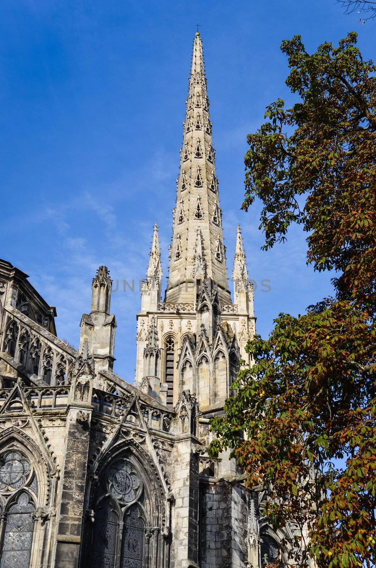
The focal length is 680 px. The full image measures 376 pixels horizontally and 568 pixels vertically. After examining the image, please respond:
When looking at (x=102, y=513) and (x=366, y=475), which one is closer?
(x=366, y=475)

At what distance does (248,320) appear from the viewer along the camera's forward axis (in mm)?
50469

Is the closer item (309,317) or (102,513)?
(309,317)

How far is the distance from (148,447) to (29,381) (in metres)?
4.83

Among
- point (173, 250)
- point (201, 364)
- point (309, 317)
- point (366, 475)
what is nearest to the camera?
point (366, 475)

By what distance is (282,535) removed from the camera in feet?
73.9

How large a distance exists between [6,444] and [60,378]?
3.21 m

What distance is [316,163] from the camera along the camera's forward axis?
47.3 feet

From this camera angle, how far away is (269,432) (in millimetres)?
12461

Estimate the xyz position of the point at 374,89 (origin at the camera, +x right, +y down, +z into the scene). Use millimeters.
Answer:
(4195, -4379, 15227)

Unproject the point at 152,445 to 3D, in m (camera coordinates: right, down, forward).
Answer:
(-0.94, 4.28, 17.95)

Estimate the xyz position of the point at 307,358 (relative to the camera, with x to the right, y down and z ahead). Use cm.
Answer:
(232, 146, 1321)

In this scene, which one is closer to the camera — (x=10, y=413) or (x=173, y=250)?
(x=10, y=413)

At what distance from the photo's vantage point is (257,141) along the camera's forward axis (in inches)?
626

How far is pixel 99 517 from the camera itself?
16.5 metres

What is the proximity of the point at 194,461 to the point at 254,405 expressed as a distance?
199 inches

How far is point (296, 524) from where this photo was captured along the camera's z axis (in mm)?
21578

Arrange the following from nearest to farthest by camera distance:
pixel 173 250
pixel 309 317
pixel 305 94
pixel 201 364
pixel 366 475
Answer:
pixel 366 475, pixel 309 317, pixel 305 94, pixel 201 364, pixel 173 250

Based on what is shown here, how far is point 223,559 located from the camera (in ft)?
59.8

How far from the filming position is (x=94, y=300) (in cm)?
2331

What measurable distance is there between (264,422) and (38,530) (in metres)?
6.59

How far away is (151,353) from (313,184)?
923 inches

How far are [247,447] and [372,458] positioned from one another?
9.06ft
